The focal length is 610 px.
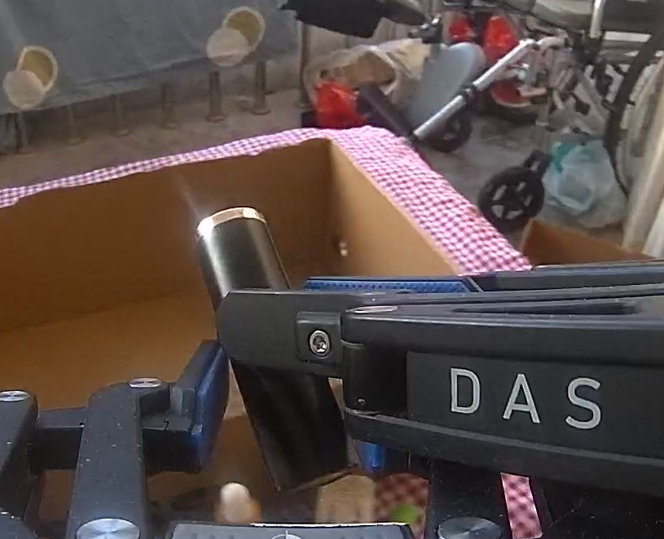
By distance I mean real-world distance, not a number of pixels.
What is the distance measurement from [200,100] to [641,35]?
3.878ft

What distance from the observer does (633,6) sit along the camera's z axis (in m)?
1.083

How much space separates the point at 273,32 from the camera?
1.580 m

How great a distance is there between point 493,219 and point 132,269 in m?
1.018

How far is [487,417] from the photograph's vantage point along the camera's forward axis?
75 mm

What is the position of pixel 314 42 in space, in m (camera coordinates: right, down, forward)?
(-0.045, -0.658, 1.706)

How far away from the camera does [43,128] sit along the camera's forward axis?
1512 mm

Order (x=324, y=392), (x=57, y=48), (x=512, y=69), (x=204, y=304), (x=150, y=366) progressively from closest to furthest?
1. (x=324, y=392)
2. (x=150, y=366)
3. (x=204, y=304)
4. (x=512, y=69)
5. (x=57, y=48)

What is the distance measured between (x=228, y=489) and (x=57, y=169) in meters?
1.427

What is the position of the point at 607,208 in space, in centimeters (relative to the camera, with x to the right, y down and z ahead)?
(62.8, -12.7, 129.6)

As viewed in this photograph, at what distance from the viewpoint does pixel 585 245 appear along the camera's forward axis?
3.788 feet

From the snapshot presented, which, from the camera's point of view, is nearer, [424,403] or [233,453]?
[424,403]

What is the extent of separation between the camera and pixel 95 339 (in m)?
0.404

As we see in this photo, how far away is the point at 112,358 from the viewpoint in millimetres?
393

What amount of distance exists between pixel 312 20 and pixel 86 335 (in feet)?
3.332

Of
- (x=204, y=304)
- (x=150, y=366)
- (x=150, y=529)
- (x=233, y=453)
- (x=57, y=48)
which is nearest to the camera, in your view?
(x=150, y=529)

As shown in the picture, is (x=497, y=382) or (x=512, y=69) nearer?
(x=497, y=382)

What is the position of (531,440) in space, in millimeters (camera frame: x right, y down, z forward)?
(24, 21, 70)

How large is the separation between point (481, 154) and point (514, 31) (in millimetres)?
345

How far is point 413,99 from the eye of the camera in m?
1.189

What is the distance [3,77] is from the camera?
132.9 centimetres

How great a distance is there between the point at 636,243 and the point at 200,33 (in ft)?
3.912

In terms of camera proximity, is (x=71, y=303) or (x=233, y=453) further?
(x=71, y=303)
